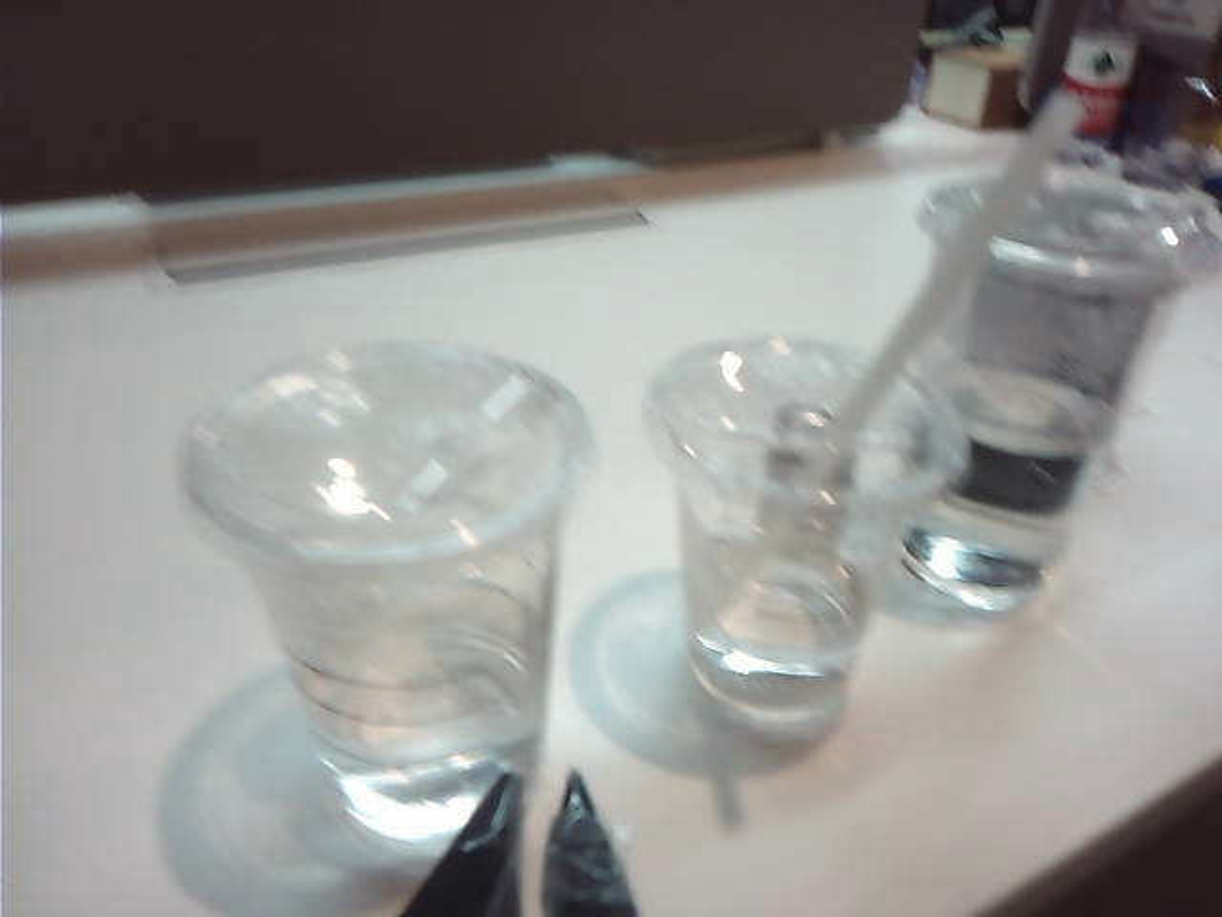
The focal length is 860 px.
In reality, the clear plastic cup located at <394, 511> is 8 cm wide.
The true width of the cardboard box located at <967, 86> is 12 cm.
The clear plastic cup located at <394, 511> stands 13 cm high.
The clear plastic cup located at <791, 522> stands 11 cm high.
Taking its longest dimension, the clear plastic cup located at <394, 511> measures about 13 cm.
